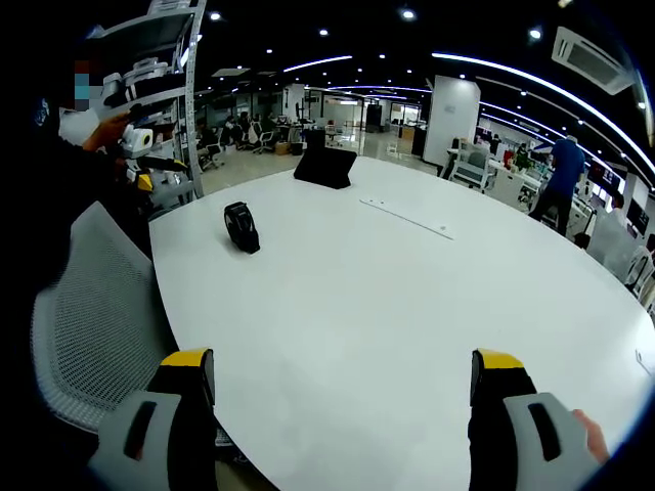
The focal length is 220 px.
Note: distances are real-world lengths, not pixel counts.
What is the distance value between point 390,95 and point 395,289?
259.53 inches

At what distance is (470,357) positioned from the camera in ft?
0.795

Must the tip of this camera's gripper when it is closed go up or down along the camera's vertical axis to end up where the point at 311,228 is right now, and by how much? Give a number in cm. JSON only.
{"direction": "up", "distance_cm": 11.5}

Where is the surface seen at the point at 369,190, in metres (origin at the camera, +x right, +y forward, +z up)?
(0.120, 0.735, 0.212)

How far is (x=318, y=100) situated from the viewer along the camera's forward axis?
516.2 cm

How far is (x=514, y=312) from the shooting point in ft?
0.992

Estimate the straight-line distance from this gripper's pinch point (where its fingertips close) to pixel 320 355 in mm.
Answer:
148

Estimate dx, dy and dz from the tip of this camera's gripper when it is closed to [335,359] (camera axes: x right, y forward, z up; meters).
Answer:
(-0.005, 0.124, -0.074)

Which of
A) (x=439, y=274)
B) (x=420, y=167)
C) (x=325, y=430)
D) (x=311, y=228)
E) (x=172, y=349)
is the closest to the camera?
(x=325, y=430)

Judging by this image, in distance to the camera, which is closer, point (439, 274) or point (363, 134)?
point (439, 274)

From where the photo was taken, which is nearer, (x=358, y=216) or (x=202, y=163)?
(x=358, y=216)

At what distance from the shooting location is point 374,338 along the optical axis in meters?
0.278

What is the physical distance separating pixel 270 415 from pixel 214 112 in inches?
266.98

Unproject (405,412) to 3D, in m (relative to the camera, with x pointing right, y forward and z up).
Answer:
(0.080, 0.189, -0.185)

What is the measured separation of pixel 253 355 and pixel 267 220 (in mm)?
365

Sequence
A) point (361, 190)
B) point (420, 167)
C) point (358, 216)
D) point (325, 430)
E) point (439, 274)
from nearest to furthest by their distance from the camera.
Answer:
1. point (325, 430)
2. point (439, 274)
3. point (358, 216)
4. point (361, 190)
5. point (420, 167)

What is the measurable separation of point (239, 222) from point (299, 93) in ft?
21.590

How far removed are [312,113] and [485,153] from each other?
191.26 inches

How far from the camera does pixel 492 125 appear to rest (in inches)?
166.07

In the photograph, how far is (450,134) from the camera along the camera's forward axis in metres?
4.335

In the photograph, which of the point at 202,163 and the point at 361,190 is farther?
the point at 202,163

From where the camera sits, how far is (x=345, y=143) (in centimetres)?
483.7

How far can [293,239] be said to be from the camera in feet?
1.524

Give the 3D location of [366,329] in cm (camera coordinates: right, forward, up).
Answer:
(4.4, 28.9, -11.0)

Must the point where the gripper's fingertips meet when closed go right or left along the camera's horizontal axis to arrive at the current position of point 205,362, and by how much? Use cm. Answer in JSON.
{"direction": "left", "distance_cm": 7.0}

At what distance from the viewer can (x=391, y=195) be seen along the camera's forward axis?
0.709m

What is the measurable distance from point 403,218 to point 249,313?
46.0cm
